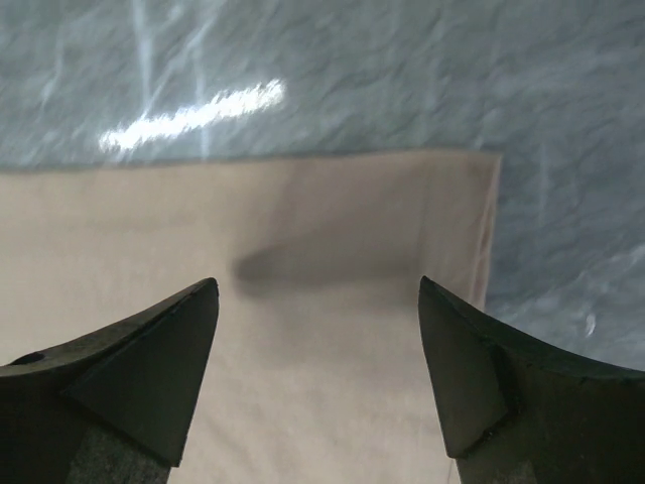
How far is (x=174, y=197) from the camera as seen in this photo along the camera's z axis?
15.5 cm

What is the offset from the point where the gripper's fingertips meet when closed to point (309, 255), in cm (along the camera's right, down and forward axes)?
(-0.3, -1.2, 0.7)

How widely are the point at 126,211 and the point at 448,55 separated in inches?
5.27

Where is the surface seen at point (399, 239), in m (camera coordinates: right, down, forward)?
(0.026, 0.000, 0.150)

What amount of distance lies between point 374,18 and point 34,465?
0.138 m

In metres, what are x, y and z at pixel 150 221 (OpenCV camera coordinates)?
(-0.073, -0.008, 0.160)

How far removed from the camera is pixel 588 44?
0.121m

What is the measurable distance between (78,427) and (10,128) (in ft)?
0.462

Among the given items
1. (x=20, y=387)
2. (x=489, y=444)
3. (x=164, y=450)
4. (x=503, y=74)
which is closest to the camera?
(x=20, y=387)

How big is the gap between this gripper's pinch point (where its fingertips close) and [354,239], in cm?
2.4

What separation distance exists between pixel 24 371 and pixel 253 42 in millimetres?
114

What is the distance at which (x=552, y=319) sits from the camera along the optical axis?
15.4 cm

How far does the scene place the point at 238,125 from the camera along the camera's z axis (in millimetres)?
142

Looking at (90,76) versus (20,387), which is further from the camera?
(90,76)

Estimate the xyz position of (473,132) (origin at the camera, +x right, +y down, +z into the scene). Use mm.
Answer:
(48, -36, 134)

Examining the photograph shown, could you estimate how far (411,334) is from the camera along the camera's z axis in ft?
0.536

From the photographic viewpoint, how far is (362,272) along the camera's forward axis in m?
0.156

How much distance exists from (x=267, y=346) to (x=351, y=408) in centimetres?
4.8

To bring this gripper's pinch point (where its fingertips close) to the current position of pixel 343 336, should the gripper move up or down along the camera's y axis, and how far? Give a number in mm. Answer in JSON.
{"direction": "down", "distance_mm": 22}

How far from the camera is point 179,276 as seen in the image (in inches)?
6.58

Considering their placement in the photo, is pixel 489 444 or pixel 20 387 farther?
pixel 489 444

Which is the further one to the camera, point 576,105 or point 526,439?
point 576,105

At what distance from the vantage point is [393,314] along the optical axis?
0.529ft

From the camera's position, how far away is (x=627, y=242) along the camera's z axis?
0.140 metres

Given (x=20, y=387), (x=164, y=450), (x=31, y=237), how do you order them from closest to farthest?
(x=20, y=387), (x=164, y=450), (x=31, y=237)

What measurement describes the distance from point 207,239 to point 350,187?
62 mm

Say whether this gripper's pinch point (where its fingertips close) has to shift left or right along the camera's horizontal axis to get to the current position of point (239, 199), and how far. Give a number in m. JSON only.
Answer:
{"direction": "left", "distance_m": 0.030}
